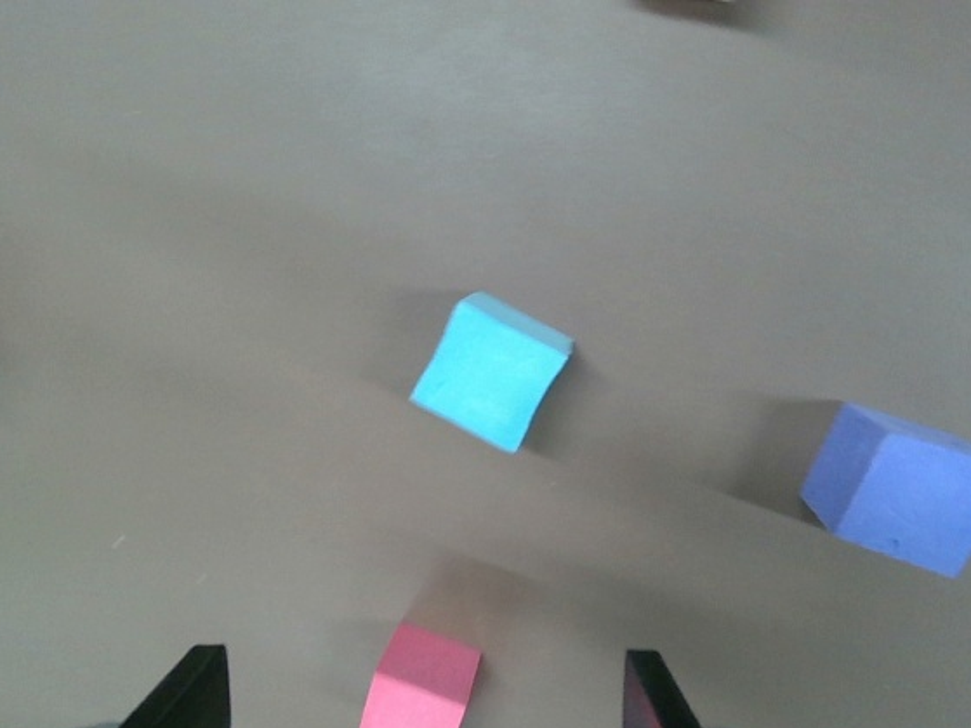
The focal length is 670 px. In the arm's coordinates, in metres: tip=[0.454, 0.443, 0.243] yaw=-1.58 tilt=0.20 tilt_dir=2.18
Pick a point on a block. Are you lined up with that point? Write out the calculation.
Block: at (898, 487)
Where the gripper would land: (512, 450)
Offset right in the image ≈ 0.186 m
Offset up in the image ≈ -0.012 m
Image right, in the arm's axes = (cos(yaw), sin(yaw)) = (cos(-1.58), sin(-1.58)) = (-0.009, -1.000)
Image up, in the arm's axes = (-sin(yaw), cos(yaw)) = (1.000, -0.009)
Move = offset right * image right + offset up * image up = 0.186 * (-0.009, -1.000) + (-0.012) * (1.000, -0.009) = (-0.014, -0.186) m
New position = tip + move = (0.454, 0.443) + (-0.014, -0.186) = (0.440, 0.257) m
Distance to move = sqrt((-0.014)^2 + (-0.186)^2) = 0.187 m
Lined up (within 0.02 m)? 0.187 >= 0.02, so no
